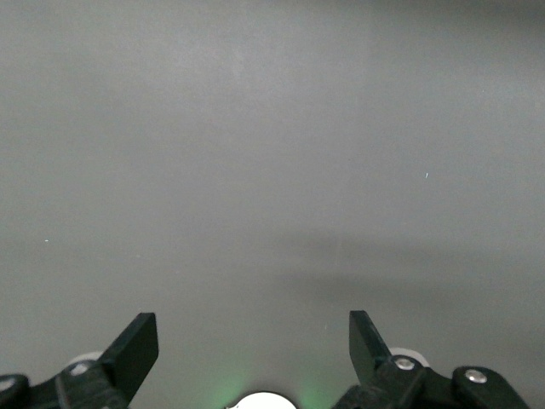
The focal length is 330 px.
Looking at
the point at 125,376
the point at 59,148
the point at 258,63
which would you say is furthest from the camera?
the point at 59,148

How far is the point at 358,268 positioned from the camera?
2.007ft

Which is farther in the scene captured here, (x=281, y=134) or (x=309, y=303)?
(x=309, y=303)

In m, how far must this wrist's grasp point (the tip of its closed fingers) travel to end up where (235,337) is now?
0.537

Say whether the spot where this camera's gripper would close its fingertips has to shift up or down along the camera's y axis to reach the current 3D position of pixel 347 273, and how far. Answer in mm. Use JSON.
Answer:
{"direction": "down", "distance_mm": 60}

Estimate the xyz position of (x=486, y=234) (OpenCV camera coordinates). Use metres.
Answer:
(0.377, 0.047, 0.583)

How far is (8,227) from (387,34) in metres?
0.782

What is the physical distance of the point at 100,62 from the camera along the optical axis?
56.6 centimetres

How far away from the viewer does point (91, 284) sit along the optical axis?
656 mm

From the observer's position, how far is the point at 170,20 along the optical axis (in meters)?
0.545

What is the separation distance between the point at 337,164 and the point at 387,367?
0.491 meters

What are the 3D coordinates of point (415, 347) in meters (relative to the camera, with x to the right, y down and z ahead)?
(0.273, 0.270, 0.636)

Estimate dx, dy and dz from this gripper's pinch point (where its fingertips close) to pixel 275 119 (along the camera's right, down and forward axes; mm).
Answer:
(11, -214, 402)

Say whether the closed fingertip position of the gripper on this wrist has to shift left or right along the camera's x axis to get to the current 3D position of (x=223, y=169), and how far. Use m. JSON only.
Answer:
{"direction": "left", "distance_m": 0.082}

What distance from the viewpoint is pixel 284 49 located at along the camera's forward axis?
54.3 centimetres

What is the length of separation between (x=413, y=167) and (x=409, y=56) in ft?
0.592

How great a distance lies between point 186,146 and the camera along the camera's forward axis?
1.924 ft

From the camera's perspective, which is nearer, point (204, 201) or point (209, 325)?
point (204, 201)

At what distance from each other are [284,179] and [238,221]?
0.116 metres

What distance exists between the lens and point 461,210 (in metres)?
0.577

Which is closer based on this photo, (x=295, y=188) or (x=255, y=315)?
(x=295, y=188)

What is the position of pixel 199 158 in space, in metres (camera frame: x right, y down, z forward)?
(-0.135, -0.089, 0.589)

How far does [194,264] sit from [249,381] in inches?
10.73

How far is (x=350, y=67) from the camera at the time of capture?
54.1cm

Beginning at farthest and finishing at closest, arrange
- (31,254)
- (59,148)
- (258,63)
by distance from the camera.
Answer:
1. (31,254)
2. (59,148)
3. (258,63)

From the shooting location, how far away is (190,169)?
59.5cm

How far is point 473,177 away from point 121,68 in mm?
635
